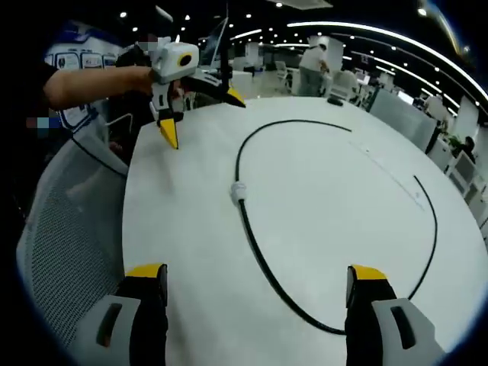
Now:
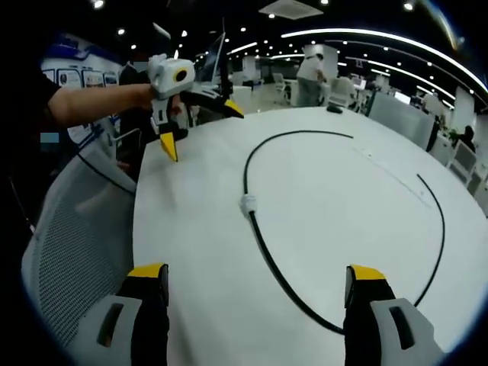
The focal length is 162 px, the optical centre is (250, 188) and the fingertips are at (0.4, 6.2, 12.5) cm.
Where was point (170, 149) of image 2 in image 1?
[171, 136]
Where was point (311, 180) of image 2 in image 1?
[306, 170]
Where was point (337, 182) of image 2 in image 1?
[333, 174]
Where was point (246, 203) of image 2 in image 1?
[236, 191]
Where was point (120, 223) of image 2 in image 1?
[110, 207]
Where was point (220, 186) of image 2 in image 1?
[213, 172]
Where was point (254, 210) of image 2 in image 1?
[244, 198]
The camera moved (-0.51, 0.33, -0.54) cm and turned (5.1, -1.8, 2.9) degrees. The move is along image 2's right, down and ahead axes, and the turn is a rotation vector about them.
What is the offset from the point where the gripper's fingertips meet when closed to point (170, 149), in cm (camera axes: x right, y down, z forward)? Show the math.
Same point in image 1: (171, 136)
Lens distortion: too large to triangulate
Depth by eye: about 22.2 cm
Right of the camera: about -12.4 cm
Down from the camera: about -6.1 cm
From the fingertips = (right, down, depth) - fingertips = (-12.4, -6.1, 22.2) - (0.4, 6.2, 12.5) = (-12.8, -12.3, 9.7) cm
Between the fingers? no
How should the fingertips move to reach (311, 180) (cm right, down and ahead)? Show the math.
Same point in image 1: (306, 170)
Lens distortion: small
Corrected for the turn = (306, 170) rotated by (-5.1, 1.8, -2.9) degrees = (311, 181)
Parallax in y = 181 - 180 = 1 px, too small to triangulate
Depth by eye: about 29.8 cm
Right of the camera: about 11.8 cm
Down from the camera: about -1.6 cm
From the fingertips = (right, down, depth) - fingertips = (11.8, -1.6, 29.8) - (0.4, 6.2, 12.5) = (11.4, -7.8, 17.3) cm
Between the fingers? no
